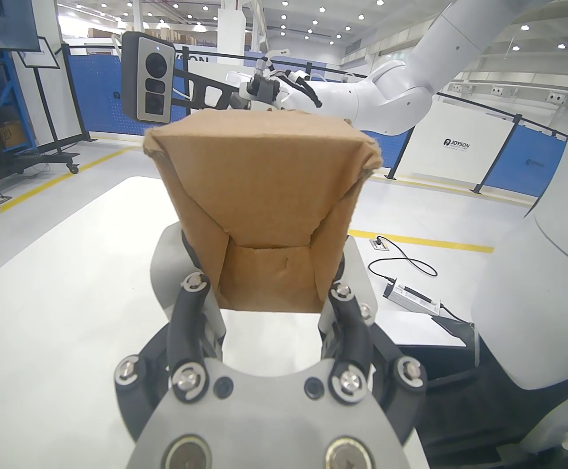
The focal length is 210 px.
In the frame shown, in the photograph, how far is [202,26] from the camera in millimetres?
3799

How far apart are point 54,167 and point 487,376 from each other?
3328mm

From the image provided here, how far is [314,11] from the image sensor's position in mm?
4621

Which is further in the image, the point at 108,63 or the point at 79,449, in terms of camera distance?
the point at 108,63

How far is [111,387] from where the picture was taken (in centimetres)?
21.0

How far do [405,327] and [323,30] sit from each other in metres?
7.09

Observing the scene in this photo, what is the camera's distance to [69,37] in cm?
234.6

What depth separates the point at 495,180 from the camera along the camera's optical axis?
2.96 meters

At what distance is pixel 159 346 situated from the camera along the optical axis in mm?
80

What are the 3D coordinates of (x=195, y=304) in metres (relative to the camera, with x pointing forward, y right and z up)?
(0.082, -0.030, -0.026)

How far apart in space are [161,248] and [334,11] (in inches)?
276.12

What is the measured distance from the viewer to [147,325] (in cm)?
27.2

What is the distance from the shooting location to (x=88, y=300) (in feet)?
0.94

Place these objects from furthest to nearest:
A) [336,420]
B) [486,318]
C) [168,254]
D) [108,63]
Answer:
[108,63] > [486,318] > [168,254] > [336,420]

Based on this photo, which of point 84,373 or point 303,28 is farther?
point 303,28

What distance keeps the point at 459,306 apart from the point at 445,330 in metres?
0.83

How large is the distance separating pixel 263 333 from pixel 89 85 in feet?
12.33

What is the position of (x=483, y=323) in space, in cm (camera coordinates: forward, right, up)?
(30.6, 32.9, -13.2)

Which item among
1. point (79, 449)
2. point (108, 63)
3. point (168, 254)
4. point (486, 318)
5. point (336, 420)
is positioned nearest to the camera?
point (336, 420)

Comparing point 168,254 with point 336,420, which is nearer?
point 336,420

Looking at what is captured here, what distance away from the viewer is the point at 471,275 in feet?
4.79

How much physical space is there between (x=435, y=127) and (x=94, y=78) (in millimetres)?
4389

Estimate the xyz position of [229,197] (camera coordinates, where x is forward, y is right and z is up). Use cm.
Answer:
(8.6, -1.7, 1.7)
